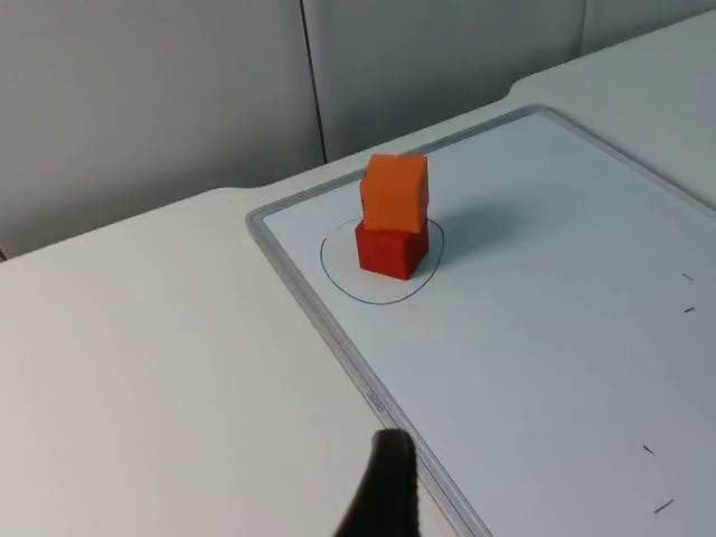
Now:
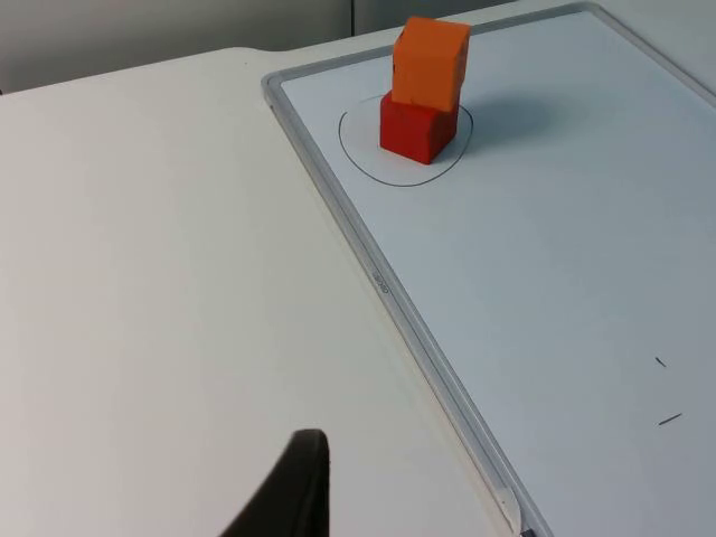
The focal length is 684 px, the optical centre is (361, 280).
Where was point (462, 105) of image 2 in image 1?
[432, 220]
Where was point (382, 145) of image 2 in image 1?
[362, 267]
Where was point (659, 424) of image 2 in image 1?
[654, 512]
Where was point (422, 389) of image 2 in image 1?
[426, 506]
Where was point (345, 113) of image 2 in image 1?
[325, 239]
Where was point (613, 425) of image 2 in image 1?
[611, 520]
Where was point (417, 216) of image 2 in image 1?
[403, 331]
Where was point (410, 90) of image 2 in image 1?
[379, 218]
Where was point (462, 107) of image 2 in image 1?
[432, 222]
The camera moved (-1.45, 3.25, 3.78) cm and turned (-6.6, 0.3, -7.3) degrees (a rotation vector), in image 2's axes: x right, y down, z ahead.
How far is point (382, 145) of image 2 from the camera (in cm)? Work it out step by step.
In image 1: (362, 267)
Lens distortion: small
With the camera's turn undone = (362, 267) rotated by (6.6, -0.3, 7.3) degrees = (365, 188)
Shift in y = 188 - 145 = 43 px
Pixels from centre = 188 - 280 = -92 px
Depth = (focal length · move down - pixels from centre · move ahead) / shift = (684 · 3.25 - (-92) · 3.78) / 43 = (2223 - (-347.76)) / 43 = 2570.76 / 43 = 59.8 cm
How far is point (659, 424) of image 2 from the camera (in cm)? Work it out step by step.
In image 1: (654, 512)
Lens distortion: small
With the camera's turn undone = (654, 512) rotated by (6.6, -0.3, 7.3) degrees = (614, 460)
Shift in x = 614 - 659 = -45 px
Pixels from centre = 614 - 361 = 253 px
Depth = (focal length · move right - pixels from centre · move ahead) / shift = (684 · (-1.45) - 253 · 3.78) / (-45) = (-991.8 - 956.34) / (-45) = -1948.14 / (-45) = 43.3 cm
